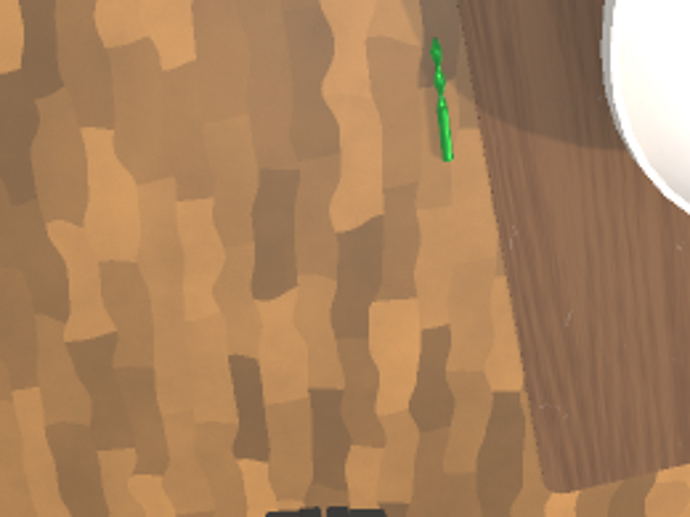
greater camera distance (the spot at 542,388, the spot at 415,83): spot at 542,388
nearer of the spot at 110,9 and the spot at 293,388: spot at 110,9
viewer distance to the spot at 88,80 (centimetres): 34.2
